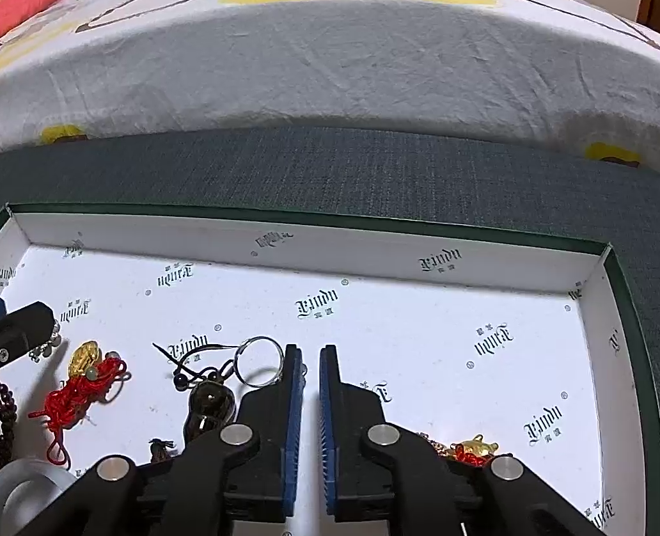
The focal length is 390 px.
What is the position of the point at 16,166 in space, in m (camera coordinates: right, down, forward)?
(-0.338, -0.109, 0.316)

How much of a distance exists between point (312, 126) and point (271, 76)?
58 millimetres

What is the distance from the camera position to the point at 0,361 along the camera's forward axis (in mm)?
104

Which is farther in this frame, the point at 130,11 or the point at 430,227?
the point at 130,11

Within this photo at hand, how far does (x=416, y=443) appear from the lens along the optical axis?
0.076 m

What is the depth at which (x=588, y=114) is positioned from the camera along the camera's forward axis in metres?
0.271

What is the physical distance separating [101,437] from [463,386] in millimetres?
148

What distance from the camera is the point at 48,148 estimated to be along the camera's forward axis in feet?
1.096

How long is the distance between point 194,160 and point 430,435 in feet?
0.828

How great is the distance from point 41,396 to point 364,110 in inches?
11.79

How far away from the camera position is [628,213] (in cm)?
22.7

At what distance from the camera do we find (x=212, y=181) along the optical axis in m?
0.263

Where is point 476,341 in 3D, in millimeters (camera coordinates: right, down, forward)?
(61, 31, 155)

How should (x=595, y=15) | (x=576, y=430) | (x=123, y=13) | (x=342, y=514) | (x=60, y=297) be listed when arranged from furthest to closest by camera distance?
(x=123, y=13)
(x=595, y=15)
(x=60, y=297)
(x=576, y=430)
(x=342, y=514)

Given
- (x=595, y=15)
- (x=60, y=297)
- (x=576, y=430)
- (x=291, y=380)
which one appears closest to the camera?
(x=291, y=380)

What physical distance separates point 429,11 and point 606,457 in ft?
1.013

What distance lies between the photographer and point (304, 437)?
13.5 cm

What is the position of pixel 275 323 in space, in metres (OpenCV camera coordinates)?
(-0.023, 0.024, 0.166)

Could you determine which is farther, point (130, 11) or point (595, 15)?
point (130, 11)

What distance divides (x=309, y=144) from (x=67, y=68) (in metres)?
0.294

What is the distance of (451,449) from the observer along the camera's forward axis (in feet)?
0.422

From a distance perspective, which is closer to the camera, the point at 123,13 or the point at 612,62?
the point at 612,62

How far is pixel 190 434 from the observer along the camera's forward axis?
125 millimetres
